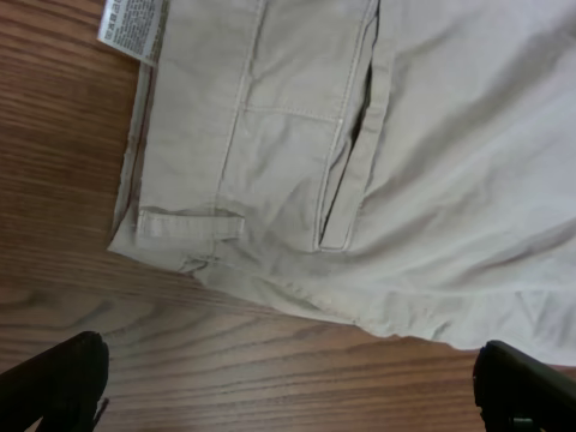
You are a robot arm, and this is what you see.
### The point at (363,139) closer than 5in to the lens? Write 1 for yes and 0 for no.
0

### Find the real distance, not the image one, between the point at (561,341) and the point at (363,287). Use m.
Around 0.179m.

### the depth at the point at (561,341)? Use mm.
Maybe 286mm.

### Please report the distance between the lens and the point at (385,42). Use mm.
Its depth is about 197mm.

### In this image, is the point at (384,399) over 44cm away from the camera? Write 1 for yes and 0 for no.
0

